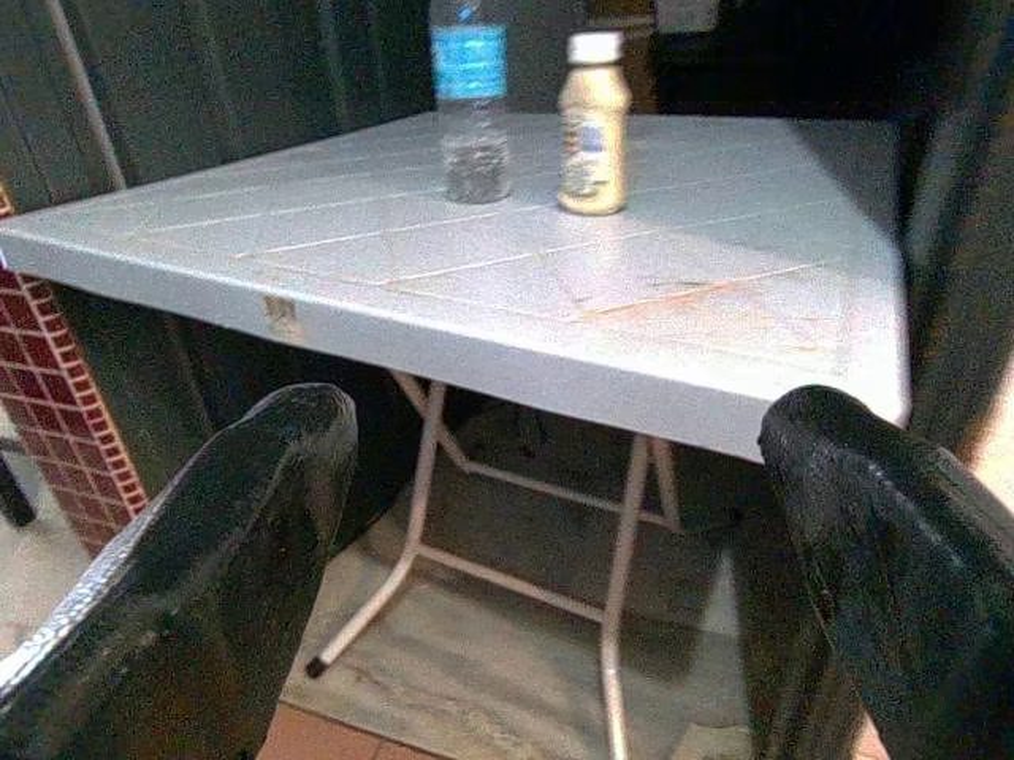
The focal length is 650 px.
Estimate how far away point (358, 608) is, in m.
1.061
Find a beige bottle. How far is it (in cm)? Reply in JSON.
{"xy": [596, 94], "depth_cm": 47.8}
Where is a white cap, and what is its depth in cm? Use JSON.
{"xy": [590, 48], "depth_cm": 46.7}
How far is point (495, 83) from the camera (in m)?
0.518
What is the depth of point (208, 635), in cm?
5.9
